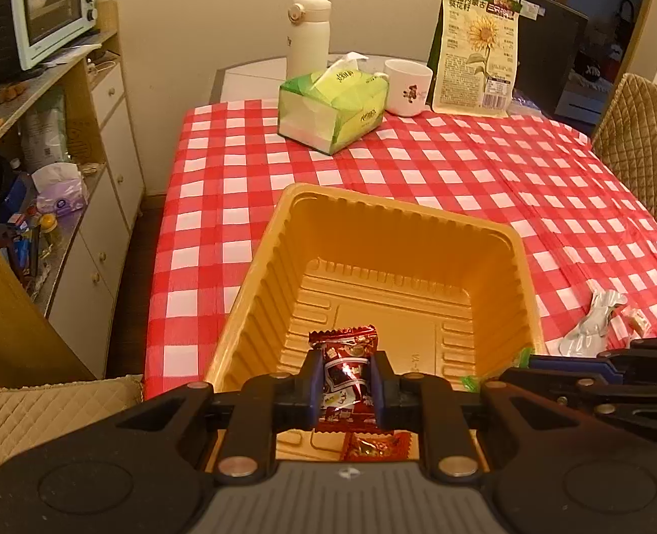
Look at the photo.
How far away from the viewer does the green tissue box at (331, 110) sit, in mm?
Roughly 435 millimetres from the viewpoint.

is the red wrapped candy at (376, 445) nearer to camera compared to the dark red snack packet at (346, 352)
nope

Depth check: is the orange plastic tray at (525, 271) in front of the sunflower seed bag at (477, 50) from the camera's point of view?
yep

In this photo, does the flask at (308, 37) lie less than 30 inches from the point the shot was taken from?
yep

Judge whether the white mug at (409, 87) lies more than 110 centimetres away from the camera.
nope

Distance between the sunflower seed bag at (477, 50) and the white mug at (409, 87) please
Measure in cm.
roughly 19.3 centimetres

